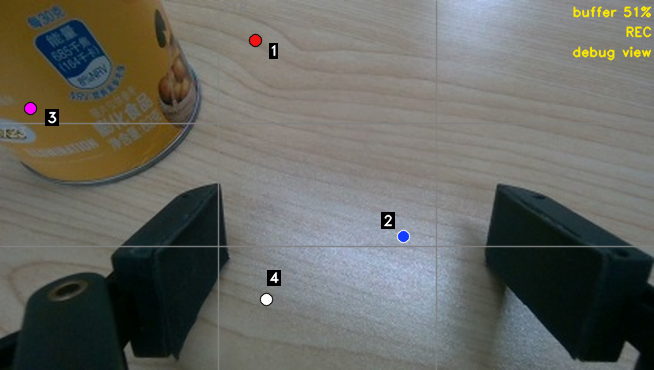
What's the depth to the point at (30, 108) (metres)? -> The camera is 0.083 metres from the point at (30, 108).
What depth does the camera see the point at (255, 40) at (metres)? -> 0.149 metres or so.
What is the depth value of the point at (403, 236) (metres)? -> 0.105 metres, roughly.
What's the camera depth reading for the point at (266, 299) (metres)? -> Somewhere near 0.097 metres.
